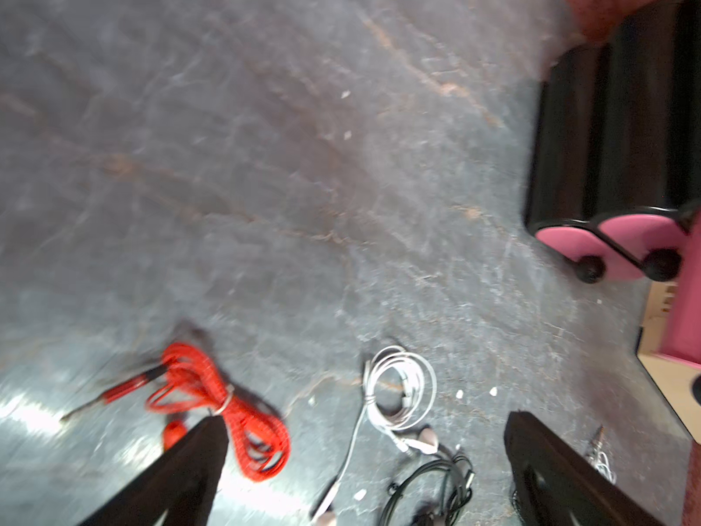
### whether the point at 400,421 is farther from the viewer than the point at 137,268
yes

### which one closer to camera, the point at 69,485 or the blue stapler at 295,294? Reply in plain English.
I can't spot any blue stapler.

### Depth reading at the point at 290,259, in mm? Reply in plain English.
The depth of the point at 290,259 is 203 mm.

